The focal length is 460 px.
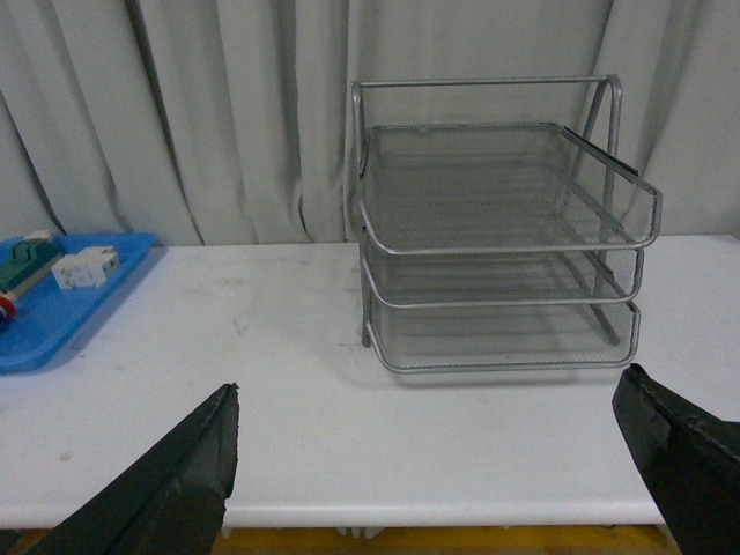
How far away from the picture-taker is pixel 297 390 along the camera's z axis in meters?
0.47

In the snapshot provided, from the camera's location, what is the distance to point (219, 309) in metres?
0.61

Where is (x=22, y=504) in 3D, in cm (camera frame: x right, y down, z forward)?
(-28.4, 18.1, 37.2)

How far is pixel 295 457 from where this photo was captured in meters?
0.41

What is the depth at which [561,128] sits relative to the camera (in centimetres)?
61.0

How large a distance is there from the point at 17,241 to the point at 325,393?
55.9 cm

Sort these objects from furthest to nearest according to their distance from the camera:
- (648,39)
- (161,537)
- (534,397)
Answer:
(648,39) → (534,397) → (161,537)

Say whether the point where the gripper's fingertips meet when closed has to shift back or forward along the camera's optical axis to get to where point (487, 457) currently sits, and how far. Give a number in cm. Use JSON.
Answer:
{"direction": "forward", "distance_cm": 29.4}

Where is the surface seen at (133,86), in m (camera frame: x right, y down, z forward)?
(-0.309, -0.257, 0.594)

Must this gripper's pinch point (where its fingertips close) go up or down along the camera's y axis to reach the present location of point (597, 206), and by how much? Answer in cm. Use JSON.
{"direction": "up", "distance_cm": 10.4}

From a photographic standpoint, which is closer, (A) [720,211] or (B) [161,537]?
(B) [161,537]

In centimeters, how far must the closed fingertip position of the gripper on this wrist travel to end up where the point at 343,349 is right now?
42.9

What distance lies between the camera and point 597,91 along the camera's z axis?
21.57 inches

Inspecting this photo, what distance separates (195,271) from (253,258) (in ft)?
0.29

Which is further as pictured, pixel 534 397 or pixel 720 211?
pixel 720 211

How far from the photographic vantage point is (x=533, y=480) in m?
0.37

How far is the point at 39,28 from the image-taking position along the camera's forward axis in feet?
1.84

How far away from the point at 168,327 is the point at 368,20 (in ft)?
1.48

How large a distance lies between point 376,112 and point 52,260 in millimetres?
520

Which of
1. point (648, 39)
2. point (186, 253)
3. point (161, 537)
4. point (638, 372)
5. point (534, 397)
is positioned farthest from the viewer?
point (186, 253)

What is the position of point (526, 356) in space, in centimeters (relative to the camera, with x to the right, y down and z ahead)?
(16.5, 7.8, 48.6)

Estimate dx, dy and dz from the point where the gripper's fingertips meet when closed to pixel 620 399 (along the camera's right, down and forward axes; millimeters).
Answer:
(41, 0, -10)

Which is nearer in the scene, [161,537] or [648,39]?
[161,537]

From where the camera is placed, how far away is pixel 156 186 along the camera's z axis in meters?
0.67

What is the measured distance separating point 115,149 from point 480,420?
595 mm

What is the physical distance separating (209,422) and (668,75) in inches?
27.87

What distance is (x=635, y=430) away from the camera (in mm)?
86
